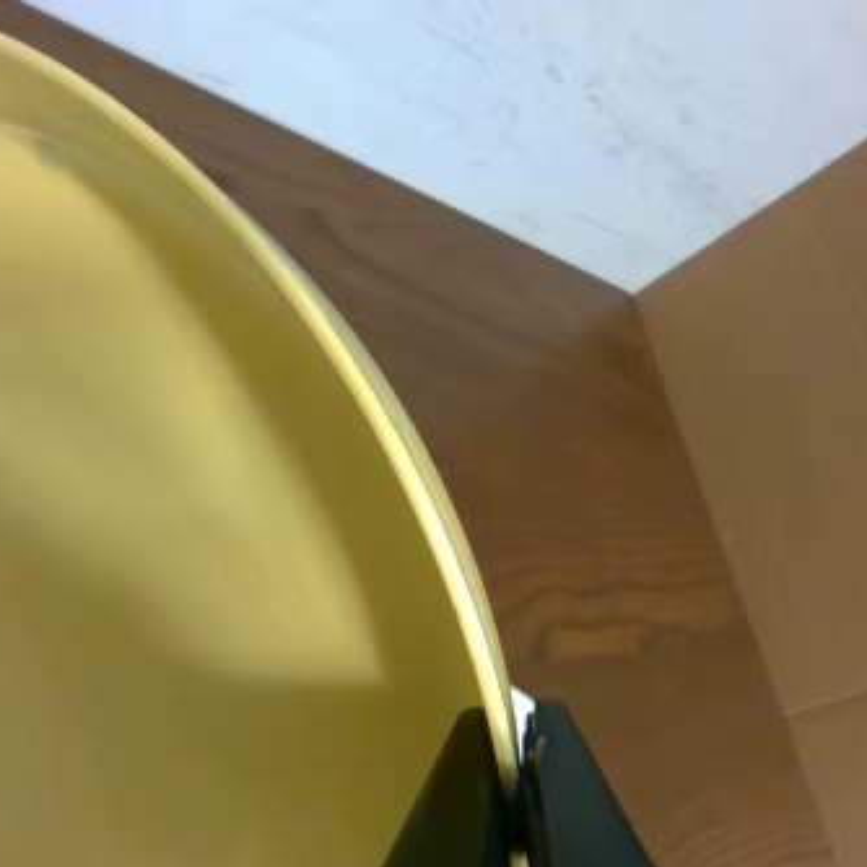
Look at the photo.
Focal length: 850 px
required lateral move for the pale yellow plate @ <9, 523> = Left.
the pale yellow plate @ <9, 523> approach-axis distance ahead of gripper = 0.03 meters.
